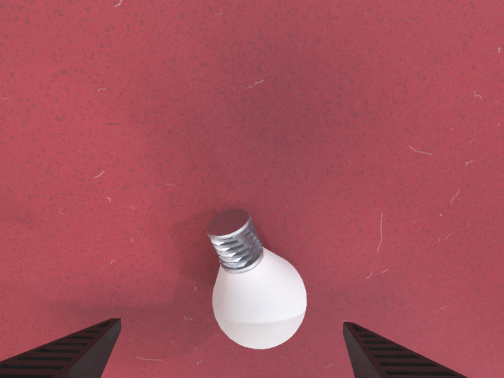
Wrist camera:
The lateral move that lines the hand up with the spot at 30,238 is 3.0 inches to the left.
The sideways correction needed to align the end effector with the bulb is 0.3 inches to the right.
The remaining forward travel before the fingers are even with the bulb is 0.2 inches.
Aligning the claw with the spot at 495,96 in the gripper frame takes 4.0 inches to the right and 3.1 inches up.
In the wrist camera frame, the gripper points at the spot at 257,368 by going down.
